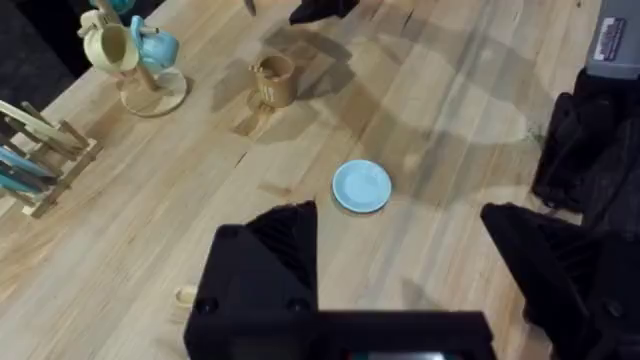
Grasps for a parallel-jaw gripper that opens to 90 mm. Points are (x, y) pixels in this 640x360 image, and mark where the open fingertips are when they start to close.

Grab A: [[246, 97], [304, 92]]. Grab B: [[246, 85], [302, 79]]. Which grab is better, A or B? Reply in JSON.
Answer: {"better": "B", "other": "slips"}

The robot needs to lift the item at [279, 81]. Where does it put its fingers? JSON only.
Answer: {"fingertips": [[245, 83], [302, 78]]}

